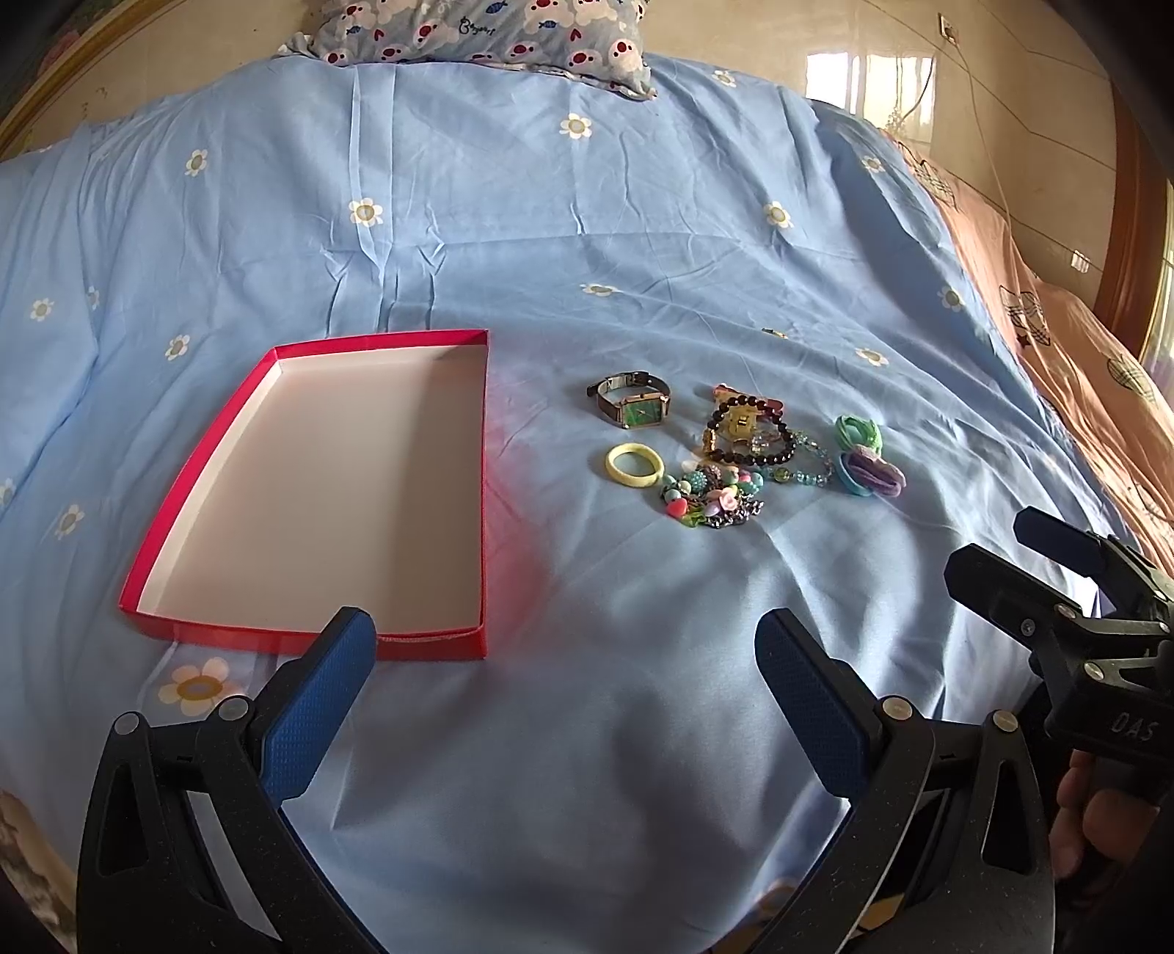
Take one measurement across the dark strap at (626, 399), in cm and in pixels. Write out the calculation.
Actual size ≈ 5.5 cm
Endpoints: (596, 404), (670, 394)
Size in the image = sqrt((670 - 596)^2 + (404 - 394)^2) = 75 px
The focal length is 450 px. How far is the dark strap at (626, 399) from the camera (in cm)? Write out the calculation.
Distance = focal length * actual size / size in the image = 450 * 5.5 / 75 = 33.0 cm
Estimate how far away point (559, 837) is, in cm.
12.3
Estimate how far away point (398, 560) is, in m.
0.227
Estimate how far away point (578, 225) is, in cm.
54.3
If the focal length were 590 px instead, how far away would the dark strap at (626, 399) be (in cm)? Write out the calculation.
Distance = focal length * actual size / size in the image = 590 * 5.5 / 75 = 43.3 cm
